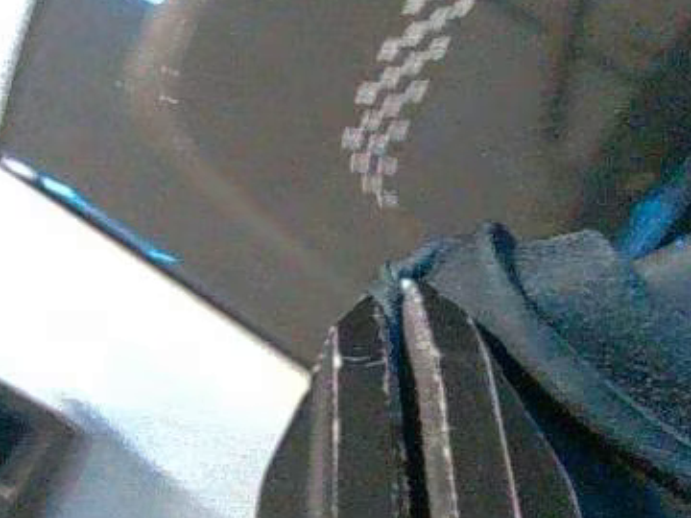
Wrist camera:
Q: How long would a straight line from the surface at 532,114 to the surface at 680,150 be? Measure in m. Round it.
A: 0.07
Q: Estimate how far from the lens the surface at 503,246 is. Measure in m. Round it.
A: 0.11
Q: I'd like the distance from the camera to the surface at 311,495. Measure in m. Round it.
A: 0.07
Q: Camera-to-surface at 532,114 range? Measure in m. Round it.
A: 0.34
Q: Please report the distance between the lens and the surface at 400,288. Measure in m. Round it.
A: 0.10
